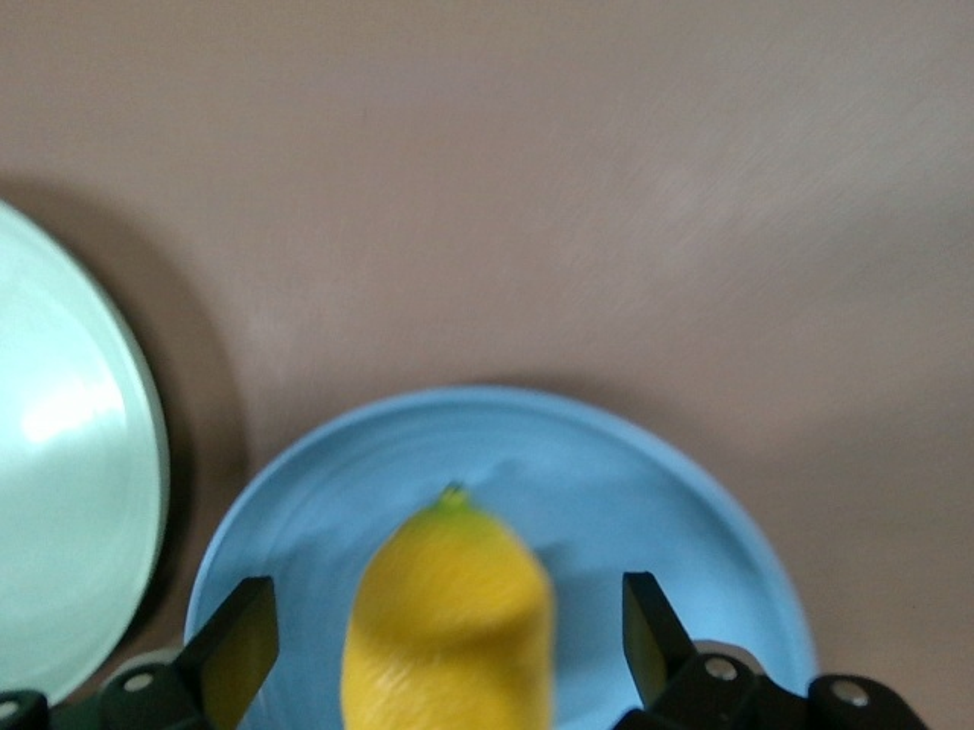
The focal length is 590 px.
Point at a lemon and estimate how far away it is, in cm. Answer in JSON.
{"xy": [449, 624], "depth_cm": 15.6}
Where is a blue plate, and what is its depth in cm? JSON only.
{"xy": [639, 487], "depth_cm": 18.4}
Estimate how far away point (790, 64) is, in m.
0.177
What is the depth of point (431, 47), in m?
0.189
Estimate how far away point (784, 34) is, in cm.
17.6
